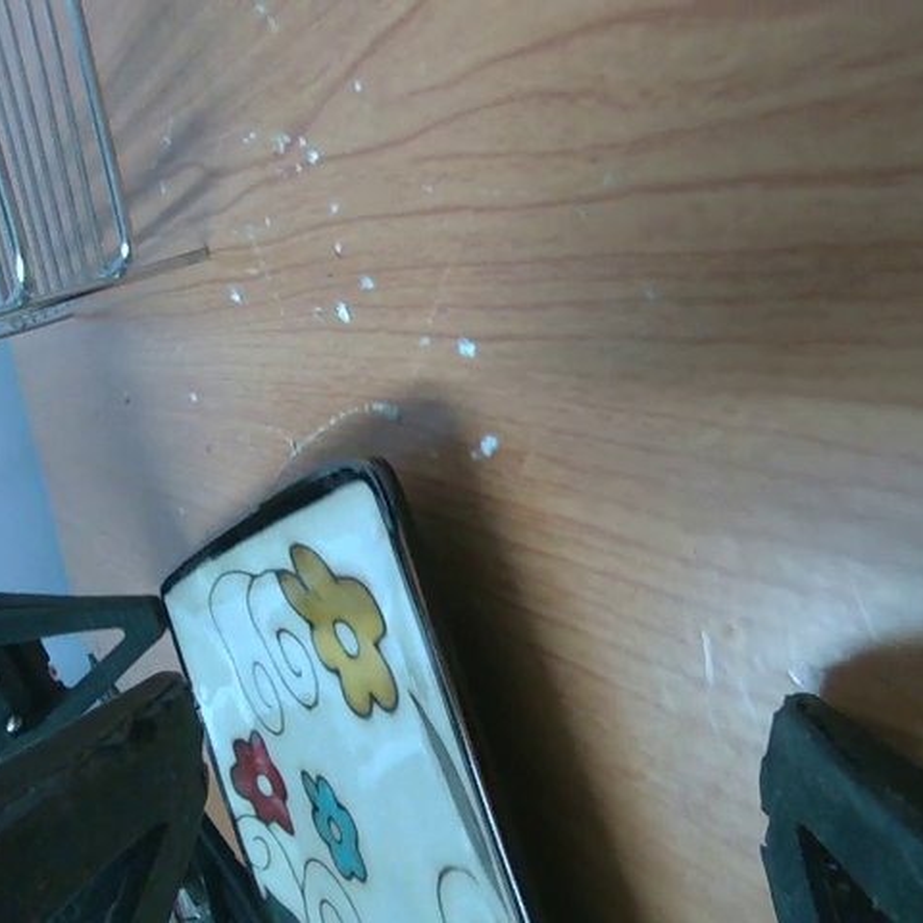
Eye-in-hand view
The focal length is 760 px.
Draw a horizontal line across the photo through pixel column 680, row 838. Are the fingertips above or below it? above
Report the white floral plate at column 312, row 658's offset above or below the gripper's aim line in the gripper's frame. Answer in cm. 6 down
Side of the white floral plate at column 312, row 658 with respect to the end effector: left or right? left
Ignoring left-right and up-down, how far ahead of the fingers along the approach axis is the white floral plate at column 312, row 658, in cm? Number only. 7
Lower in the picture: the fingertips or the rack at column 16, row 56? the fingertips
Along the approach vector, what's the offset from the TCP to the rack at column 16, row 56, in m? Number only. 0.35
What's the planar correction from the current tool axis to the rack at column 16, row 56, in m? 0.24 to the left; 0.08 up
